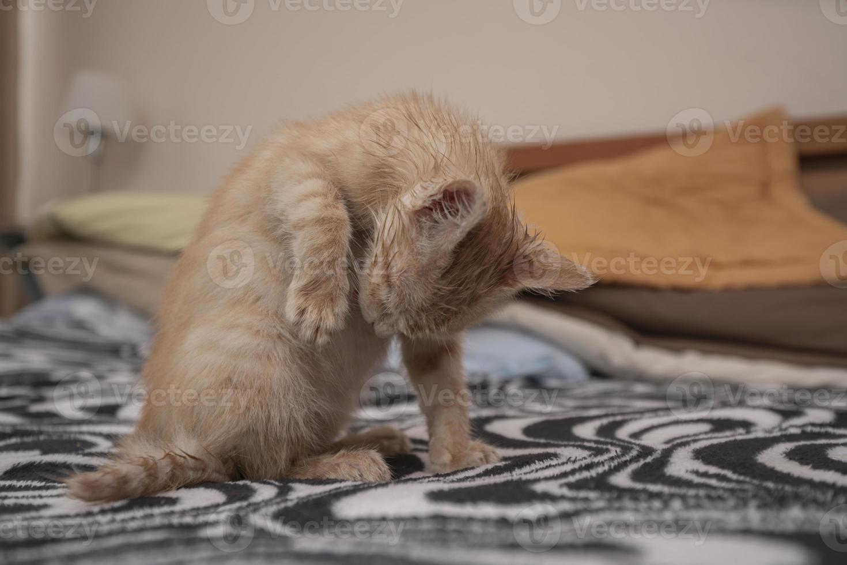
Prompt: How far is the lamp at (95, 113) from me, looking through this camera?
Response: 235.8 cm.

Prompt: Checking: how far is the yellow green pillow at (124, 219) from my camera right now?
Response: 181.2 cm.

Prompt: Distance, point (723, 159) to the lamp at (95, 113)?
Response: 155.8 cm.

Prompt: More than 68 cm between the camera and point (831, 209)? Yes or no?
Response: Yes.

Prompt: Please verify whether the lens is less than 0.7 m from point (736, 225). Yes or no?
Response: No.

